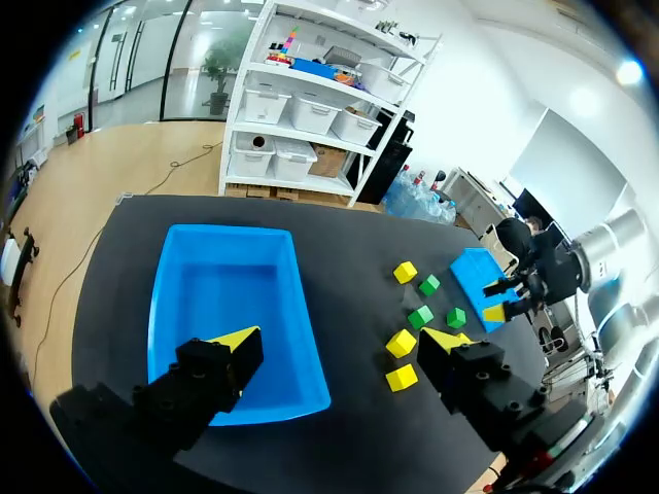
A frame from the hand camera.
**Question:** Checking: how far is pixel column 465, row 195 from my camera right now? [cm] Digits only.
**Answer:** 256.8

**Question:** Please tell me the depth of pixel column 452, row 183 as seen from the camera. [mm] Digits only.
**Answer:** 2598

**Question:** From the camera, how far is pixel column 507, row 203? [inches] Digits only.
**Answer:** 86.5

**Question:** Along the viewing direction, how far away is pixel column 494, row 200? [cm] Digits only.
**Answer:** 203.9

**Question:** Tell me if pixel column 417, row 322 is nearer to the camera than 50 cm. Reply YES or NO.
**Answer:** YES.

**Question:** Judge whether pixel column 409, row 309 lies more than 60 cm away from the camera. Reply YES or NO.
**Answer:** NO.

